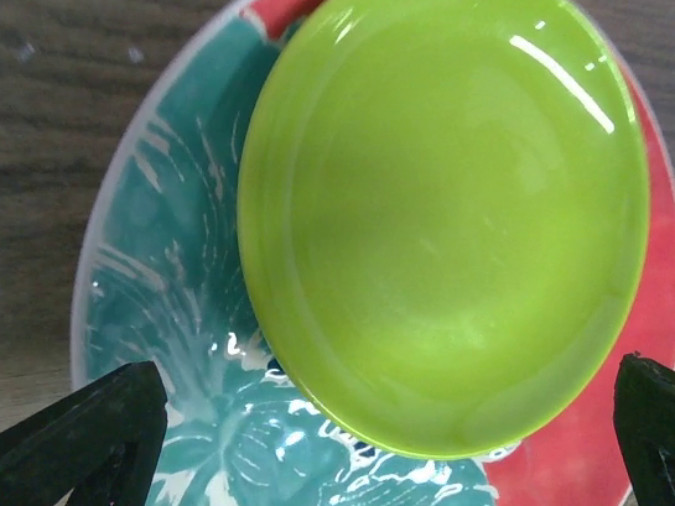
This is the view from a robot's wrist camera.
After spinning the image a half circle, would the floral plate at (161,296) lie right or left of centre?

Right.

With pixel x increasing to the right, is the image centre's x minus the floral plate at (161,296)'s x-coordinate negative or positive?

Positive.

